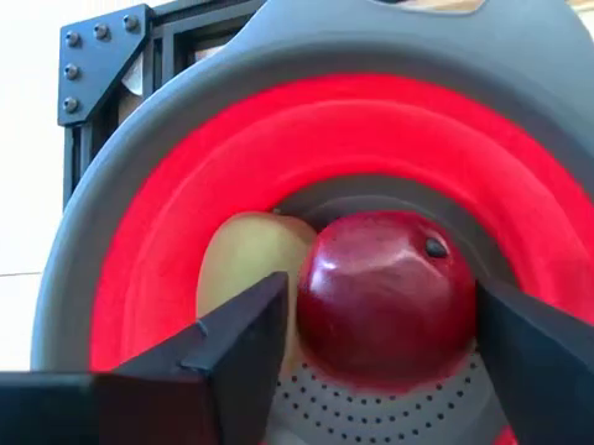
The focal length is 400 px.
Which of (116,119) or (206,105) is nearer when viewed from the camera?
(206,105)

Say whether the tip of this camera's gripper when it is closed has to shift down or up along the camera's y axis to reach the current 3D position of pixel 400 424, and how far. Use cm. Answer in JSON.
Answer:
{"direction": "down", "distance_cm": 7.1}

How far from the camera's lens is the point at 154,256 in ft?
0.576

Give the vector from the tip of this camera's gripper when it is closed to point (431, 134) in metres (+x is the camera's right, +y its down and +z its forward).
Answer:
(0.026, -0.052, 0.032)

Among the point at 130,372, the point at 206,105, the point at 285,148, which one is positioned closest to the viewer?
the point at 130,372

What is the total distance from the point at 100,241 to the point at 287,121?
0.084m

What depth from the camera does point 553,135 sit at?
101 millimetres

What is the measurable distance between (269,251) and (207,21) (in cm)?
13.9

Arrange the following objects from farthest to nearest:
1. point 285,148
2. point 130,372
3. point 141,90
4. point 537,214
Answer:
point 141,90 > point 285,148 > point 537,214 > point 130,372

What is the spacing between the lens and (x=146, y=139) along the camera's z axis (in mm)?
147

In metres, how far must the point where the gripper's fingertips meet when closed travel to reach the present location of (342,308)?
0.015

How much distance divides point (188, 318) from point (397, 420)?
0.104 m

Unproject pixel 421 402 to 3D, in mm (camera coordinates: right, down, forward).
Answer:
(56, 80, 173)

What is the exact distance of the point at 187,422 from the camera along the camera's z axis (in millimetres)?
53

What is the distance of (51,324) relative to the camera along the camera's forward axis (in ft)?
0.507

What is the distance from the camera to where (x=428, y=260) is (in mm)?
94

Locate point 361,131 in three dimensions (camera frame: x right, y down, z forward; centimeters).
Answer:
(2.5, -3.5, 15.4)

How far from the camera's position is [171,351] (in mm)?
66

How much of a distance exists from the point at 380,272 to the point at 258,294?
0.029 meters

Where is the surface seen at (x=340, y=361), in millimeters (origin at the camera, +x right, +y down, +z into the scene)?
(11, 35, 99)

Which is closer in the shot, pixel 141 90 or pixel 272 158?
pixel 272 158

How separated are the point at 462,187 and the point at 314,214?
7.0 centimetres

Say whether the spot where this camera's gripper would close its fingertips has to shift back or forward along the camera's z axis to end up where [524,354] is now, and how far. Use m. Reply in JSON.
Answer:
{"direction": "back", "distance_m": 0.035}

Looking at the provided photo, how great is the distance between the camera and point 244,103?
14.5 centimetres

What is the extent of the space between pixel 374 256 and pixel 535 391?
4.4 cm

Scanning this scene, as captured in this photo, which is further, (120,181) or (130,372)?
(120,181)

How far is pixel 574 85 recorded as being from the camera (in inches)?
3.70
